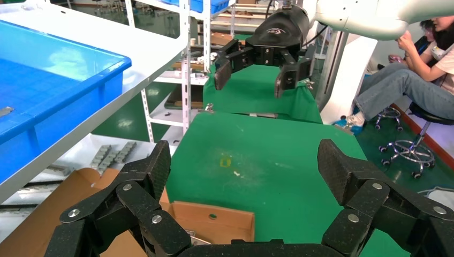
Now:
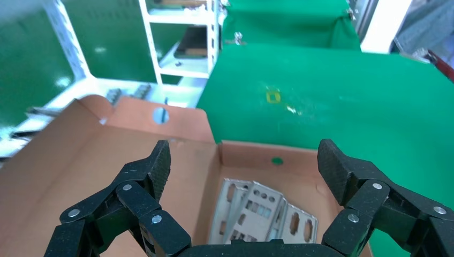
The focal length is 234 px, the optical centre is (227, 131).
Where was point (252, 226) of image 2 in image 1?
out of view
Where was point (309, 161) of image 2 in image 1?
[234, 218]
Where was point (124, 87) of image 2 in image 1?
[114, 143]
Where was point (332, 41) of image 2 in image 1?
[294, 105]
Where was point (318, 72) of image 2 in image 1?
[265, 141]
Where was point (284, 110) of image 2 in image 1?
[230, 173]
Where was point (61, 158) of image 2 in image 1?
[61, 212]
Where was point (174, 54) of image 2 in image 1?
[165, 105]
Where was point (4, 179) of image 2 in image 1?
[23, 228]
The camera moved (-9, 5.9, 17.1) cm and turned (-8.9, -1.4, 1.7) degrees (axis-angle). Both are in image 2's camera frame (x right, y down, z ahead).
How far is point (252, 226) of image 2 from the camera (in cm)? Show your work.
Same point in image 1: out of view, so can't triangulate
Estimated depth ≈ 27.6 cm
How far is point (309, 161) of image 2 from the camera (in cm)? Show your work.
Same point in image 1: (234, 218)
Lens distortion: small
Without the rotation = (234, 218) rotated by (8.9, 1.4, -1.7) degrees = (241, 178)
Shift in x = 241 - 309 = -68 px
Pixels from centre = 241 - 227 = 14 px
Depth = (focal length · move right - pixels from centre · move ahead) / shift = (234 · (-9) - 14 · 17.1) / (-68) = (-2106 - 239.4) / (-68) = -2345.4 / (-68) = 34.5 cm
